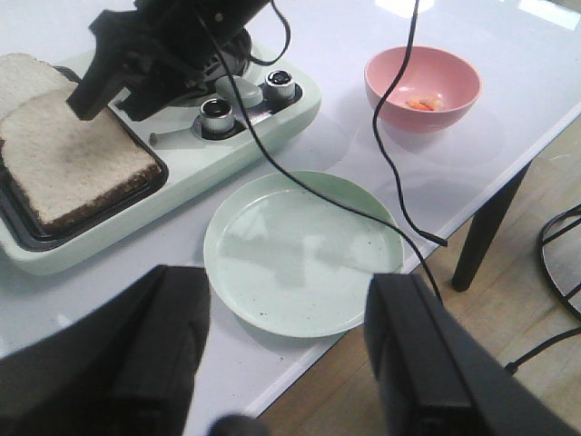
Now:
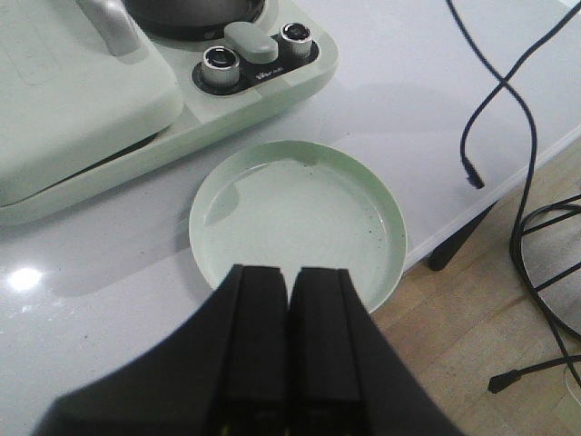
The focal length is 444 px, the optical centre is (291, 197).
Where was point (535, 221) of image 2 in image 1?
[553, 229]
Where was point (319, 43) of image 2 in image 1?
[301, 84]
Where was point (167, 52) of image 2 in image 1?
[171, 110]
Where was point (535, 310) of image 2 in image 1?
[569, 318]
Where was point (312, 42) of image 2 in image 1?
[295, 84]
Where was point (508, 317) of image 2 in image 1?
[543, 329]
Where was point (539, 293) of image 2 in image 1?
[570, 301]
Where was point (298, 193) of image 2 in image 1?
[300, 218]
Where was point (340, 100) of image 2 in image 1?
[330, 132]
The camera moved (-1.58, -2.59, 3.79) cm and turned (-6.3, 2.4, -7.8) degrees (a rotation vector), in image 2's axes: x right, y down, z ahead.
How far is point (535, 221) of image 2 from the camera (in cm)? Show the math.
In image 1: (553, 229)
Lens distortion: small
Without the rotation = (553, 229) rotated by (6.3, -2.4, 7.8) degrees = (524, 213)
Shift in x = 524 - 535 = -11 px
Pixels from centre = 524 - 291 = 233 px
Depth = (focal length * move right - pixels from centre * move ahead) / shift = (444 * (-1.58) - 233 * 3.79) / (-11) = (-701.52 - 883.07) / (-11) = -1584.59 / (-11) = 144.1 cm
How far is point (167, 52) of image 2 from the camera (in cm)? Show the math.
In image 1: (171, 110)
Lens distortion: small
Without the rotation = (171, 110) rotated by (6.3, -2.4, 7.8) degrees = (164, 39)
Shift in y = 39 - 52 = -13 px
Pixels from centre = 39 - 197 = -158 px
Depth = (focal length * move down - pixels from centre * move ahead) / shift = (444 * (-2.59) - (-158) * 3.79) / (-13) = (-1149.96 - (-598.82)) / (-13) = -551.14 / (-13) = 42.4 cm
